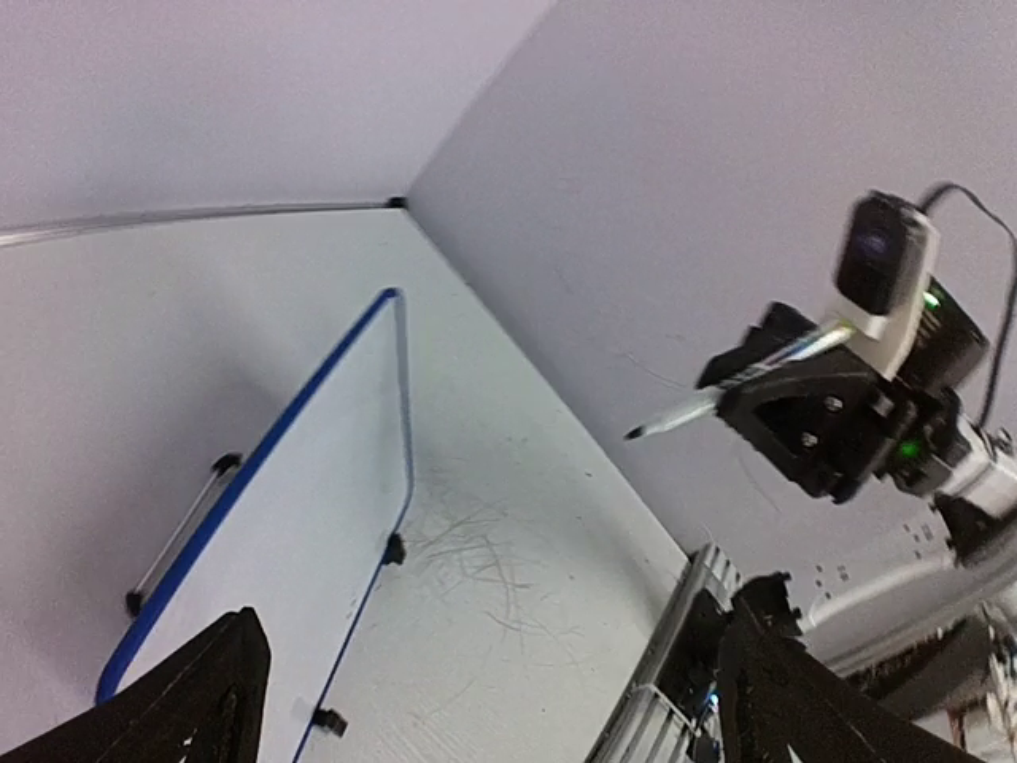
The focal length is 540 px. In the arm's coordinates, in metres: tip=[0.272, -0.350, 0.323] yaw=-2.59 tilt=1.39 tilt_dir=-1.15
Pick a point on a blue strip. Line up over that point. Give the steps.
Blue strip: at (124, 652)
Going straight down, the gripper lands at: (208, 761)
Offset right in the image: about -0.066 m
Offset up in the image: about 0.005 m
Image right, in the arm's axes = (cos(yaw), sin(yaw)) = (cos(-2.59), sin(-2.59)) = (-0.852, -0.524)
Image up, in the arm's axes = (-sin(yaw), cos(yaw)) = (0.524, -0.852)
Move = offset right * image right + offset up * image up = -0.066 * (-0.852, -0.524) + 0.005 * (0.524, -0.852) = (0.059, 0.030) m
Goal = tip + move = (0.272, -0.350) + (0.059, 0.030) = (0.331, -0.320) m
Distance to move = sqrt(0.059^2 + 0.030^2) = 0.066 m
Lined up already (within 0.02 m)? 0.066 >= 0.02, so no
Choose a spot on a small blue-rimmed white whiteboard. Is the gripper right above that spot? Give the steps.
Small blue-rimmed white whiteboard: at (288, 547)
Going straight down, the gripper lands at: (208, 761)
Offset right in the image: about -0.011 m (measured parallel to the ground, though from here the point appears right of the landing spot)
Offset up in the image: about 0.101 m
Image right, in the arm's axes = (cos(yaw), sin(yaw)) = (cos(-2.59), sin(-2.59)) = (-0.852, -0.524)
Image up, in the arm's axes = (-sin(yaw), cos(yaw)) = (0.524, -0.852)
Move = offset right * image right + offset up * image up = -0.011 * (-0.852, -0.524) + 0.101 * (0.524, -0.852) = (0.062, -0.080) m
Goal = tip + move = (0.272, -0.350) + (0.062, -0.080) = (0.334, -0.430) m
Distance to move = sqrt(0.062^2 + (-0.080)^2) = 0.101 m
Lined up (within 0.02 m)? 0.101 >= 0.02, so no
